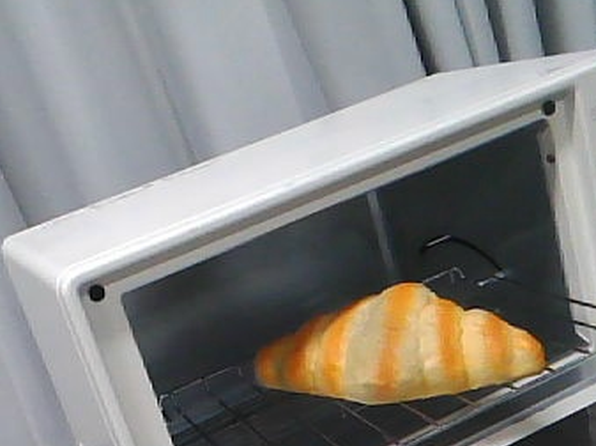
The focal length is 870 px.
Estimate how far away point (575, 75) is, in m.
0.46
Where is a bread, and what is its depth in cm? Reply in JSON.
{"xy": [402, 342], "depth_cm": 45.4}
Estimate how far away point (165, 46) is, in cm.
68.5
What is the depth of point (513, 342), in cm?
44.7
